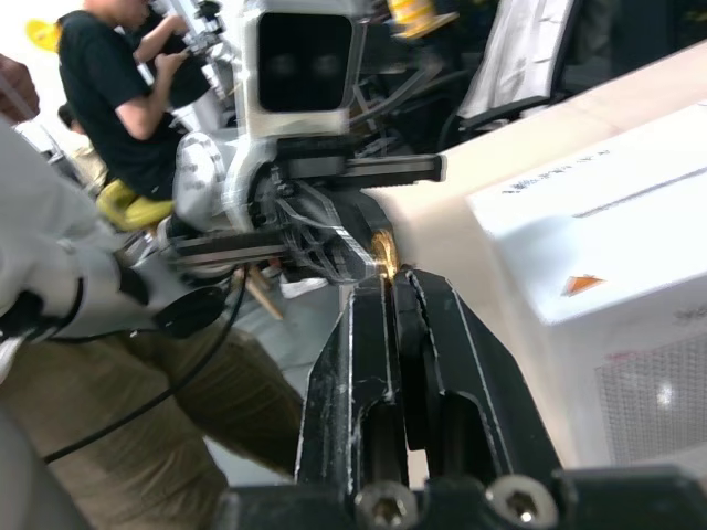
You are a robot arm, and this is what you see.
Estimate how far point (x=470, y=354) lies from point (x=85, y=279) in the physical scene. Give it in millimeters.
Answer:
309
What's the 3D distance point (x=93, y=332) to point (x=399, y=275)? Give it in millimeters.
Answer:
303
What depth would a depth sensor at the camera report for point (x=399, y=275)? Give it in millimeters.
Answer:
90
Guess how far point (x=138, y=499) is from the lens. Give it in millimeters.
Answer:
537
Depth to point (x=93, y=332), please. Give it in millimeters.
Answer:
315
